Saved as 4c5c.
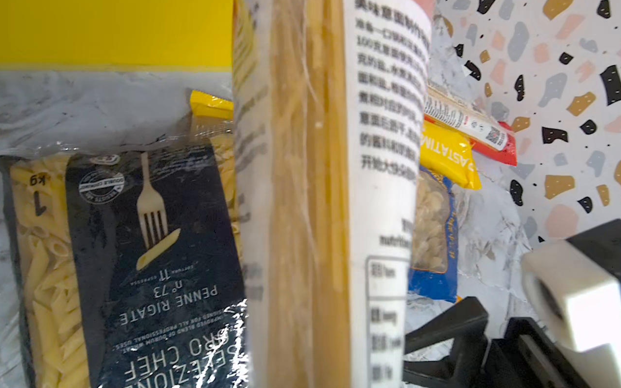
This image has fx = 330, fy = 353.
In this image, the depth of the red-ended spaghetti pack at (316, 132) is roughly 6.6 centimetres.
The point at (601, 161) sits 50.0 centimetres from the camera.
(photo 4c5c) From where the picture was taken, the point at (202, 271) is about 26.6 centimetres away.
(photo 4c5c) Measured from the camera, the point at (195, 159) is 29.2 centimetres away.
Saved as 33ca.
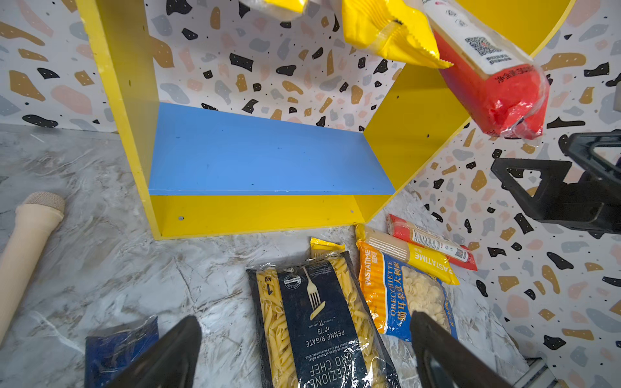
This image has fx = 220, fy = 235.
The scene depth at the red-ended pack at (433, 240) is 63.6 centimetres.
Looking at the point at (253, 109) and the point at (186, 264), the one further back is the point at (253, 109).
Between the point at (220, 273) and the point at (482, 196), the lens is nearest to the point at (220, 273).
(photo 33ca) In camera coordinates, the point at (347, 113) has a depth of 71.0 centimetres.
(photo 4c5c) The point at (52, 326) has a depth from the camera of 24.4 centimetres.
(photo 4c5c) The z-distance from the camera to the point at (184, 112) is 36.9 centimetres.
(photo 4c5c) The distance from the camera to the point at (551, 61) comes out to 53.3 centimetres.
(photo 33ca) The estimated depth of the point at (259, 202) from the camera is 52.8 centimetres.
